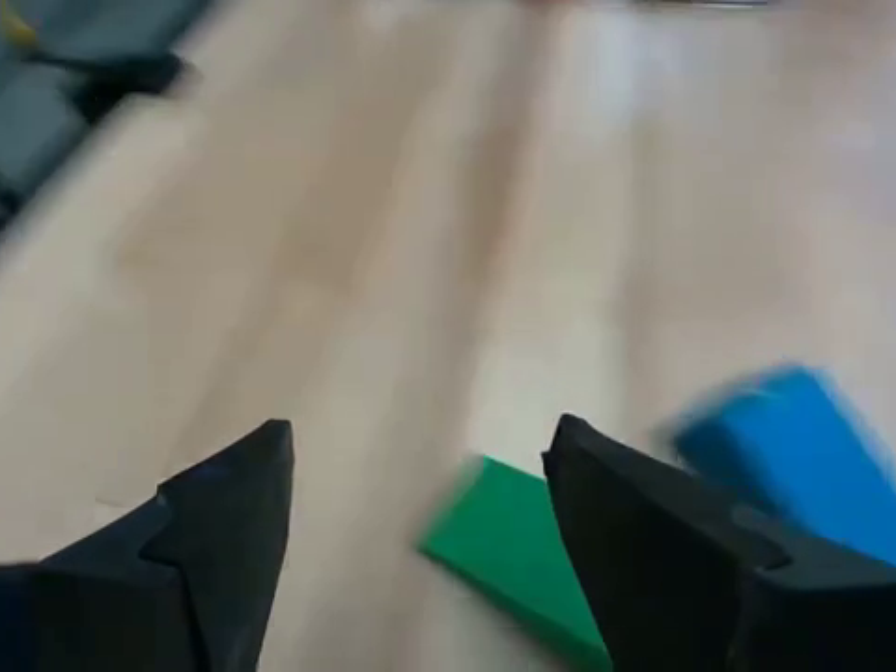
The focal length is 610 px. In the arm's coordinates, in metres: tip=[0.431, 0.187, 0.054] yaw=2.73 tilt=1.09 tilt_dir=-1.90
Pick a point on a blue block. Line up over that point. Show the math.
Blue block: at (803, 458)
Going straight down, the gripper lands at: (441, 549)
Error right in the image ≈ 0.081 m
Error up in the image ≈ 0.010 m
Image right, in the arm's axes = (cos(yaw), sin(yaw)) = (cos(2.73), sin(2.73)) = (-0.916, 0.400)
Image up, in the arm's axes = (-sin(yaw), cos(yaw)) = (-0.400, -0.916)
Move = error right × image right + error up × image up = 0.081 × (-0.916, 0.400) + 0.010 × (-0.400, -0.916) = (-0.078, 0.023) m
Target = tip + move = (0.431, 0.187) + (-0.078, 0.023) = (0.353, 0.210) m
Length of the move = √((-0.078)² + 0.023²) = 0.081 m
Lined up already (within 0.02 m)? 0.081 ≥ 0.02, so no
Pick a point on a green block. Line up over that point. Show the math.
Green block: at (503, 549)
Going straight down, the gripper lands at: (441, 549)
Error right in the image ≈ 0.014 m
Error up in the image ≈ -0.003 m
Image right, in the arm's axes = (cos(yaw), sin(yaw)) = (cos(2.73), sin(2.73)) = (-0.916, 0.400)
Image up, in the arm's axes = (-sin(yaw), cos(yaw)) = (-0.400, -0.916)
Move = error right × image right + error up × image up = 0.014 × (-0.916, 0.400) + (-0.003) × (-0.400, -0.916) = (-0.012, 0.008) m
Target = tip + move = (0.431, 0.187) + (-0.012, 0.008) = (0.419, 0.195) m
Length of the move = √((-0.012)² + 0.008²) = 0.014 m
Lined up already (within 0.02 m)? 0.014 < 0.02, so yes
